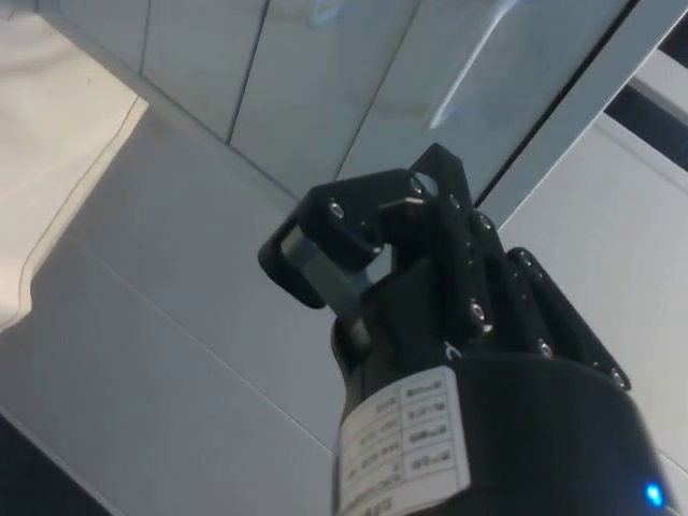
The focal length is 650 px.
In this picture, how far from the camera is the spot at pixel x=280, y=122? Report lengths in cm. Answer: about 39.3 cm
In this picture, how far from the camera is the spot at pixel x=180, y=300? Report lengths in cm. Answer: about 133.0 cm
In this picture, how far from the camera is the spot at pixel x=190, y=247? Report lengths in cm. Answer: about 131.7 cm
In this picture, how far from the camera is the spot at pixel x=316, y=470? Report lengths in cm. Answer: about 129.6 cm
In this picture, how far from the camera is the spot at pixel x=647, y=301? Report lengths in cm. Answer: about 117.1 cm
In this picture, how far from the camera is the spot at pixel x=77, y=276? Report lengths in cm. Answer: about 137.7 cm
